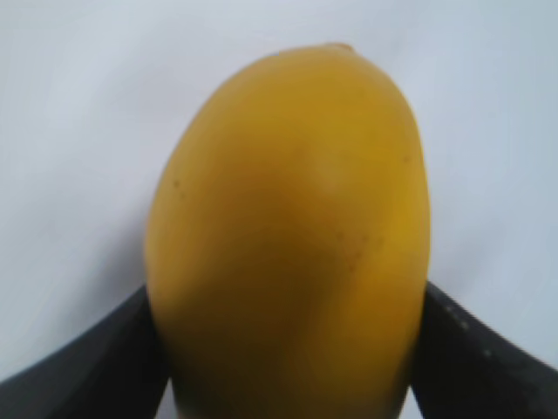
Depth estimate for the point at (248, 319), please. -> Approximately 3.0 inches.
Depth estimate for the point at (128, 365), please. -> Approximately 3.4 inches.
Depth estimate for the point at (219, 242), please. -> Approximately 3.0 inches.
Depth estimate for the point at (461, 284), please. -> Approximately 6.8 inches.
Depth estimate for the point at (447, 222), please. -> Approximately 6.5 inches.
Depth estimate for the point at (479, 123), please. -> Approximately 6.3 inches.
